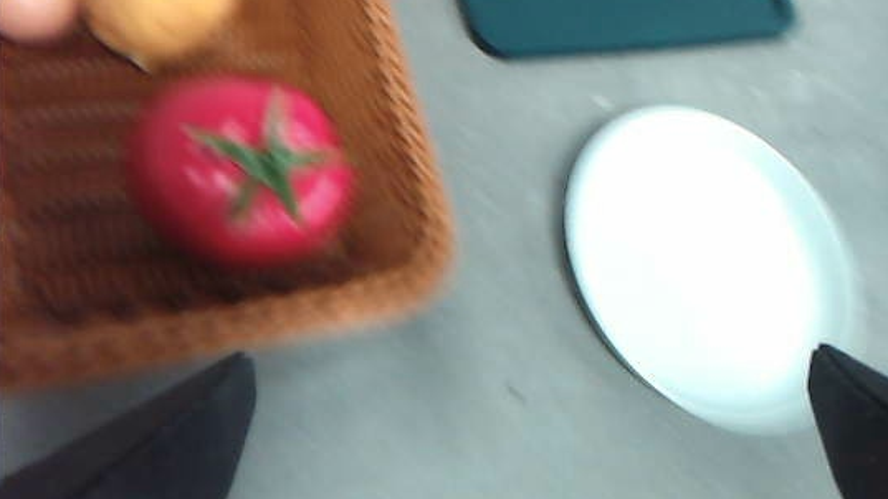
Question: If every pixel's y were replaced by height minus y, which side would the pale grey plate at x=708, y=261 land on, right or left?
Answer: right

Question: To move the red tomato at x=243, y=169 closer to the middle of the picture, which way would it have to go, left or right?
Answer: right

